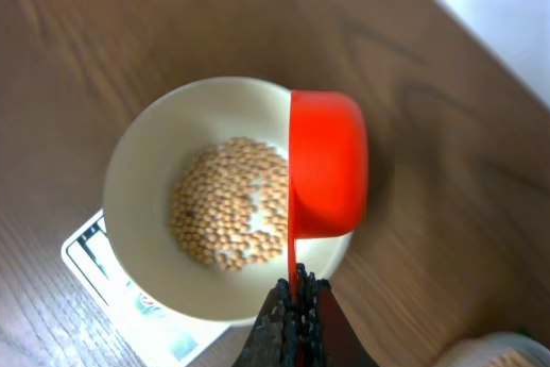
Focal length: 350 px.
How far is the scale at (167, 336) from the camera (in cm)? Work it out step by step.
True size ≈ 15.3 cm
Opposite edges: (74, 233), (196, 355)
Size in the image = √((196 - 74)² + (355 - 233)²) = 173 px
Depth = focal length × true size / size in the image = 350 × 15.3 / 173 = 31.0 cm
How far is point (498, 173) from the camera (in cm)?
35.3
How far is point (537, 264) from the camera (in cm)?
34.0
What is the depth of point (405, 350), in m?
0.320
